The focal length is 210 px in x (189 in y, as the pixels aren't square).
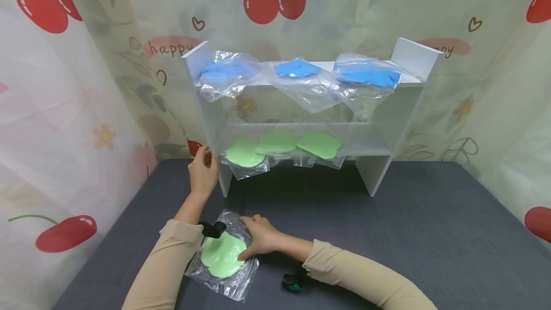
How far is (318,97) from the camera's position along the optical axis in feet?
1.10

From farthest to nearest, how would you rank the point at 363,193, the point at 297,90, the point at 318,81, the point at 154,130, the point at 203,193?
the point at 154,130
the point at 363,193
the point at 203,193
the point at 318,81
the point at 297,90

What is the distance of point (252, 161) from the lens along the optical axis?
1.511 feet

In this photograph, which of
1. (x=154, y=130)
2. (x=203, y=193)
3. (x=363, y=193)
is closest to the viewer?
(x=203, y=193)

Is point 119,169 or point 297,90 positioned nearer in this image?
point 297,90

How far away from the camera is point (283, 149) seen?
0.48 meters

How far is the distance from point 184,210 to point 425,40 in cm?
67.3

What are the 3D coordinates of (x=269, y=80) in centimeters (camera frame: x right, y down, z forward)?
(-0.9, -13.9, 35.7)

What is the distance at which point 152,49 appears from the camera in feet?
1.67

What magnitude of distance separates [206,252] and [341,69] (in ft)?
1.61

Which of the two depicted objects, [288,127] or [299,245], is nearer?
[299,245]

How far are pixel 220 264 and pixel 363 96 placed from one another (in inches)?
17.74

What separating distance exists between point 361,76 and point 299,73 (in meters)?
0.11

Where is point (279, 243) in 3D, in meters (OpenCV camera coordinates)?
(0.010, 0.179, 0.393)

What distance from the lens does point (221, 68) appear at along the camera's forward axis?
0.38 m

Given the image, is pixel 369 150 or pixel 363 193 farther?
pixel 363 193

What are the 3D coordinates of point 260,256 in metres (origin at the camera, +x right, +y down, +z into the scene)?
(-0.029, 0.241, 0.457)

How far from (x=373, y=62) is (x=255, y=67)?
216 millimetres

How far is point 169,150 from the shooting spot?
2.549 ft

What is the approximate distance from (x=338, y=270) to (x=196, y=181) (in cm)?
31.6

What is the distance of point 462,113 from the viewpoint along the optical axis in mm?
621

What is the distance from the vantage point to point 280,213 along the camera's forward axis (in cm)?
54.9

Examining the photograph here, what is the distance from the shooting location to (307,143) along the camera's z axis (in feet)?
1.62
